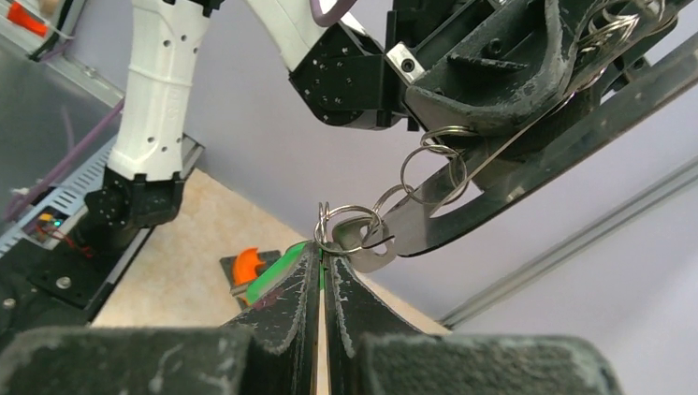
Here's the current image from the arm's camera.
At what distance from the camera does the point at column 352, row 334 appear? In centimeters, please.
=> 7.2 cm
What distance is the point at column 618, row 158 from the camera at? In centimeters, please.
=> 77.2 cm
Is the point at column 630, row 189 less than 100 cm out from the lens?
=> Yes
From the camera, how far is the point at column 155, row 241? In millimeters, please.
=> 583 mm
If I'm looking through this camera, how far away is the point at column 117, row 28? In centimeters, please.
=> 65.8 cm
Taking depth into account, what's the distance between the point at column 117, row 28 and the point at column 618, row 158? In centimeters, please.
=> 92.5 cm
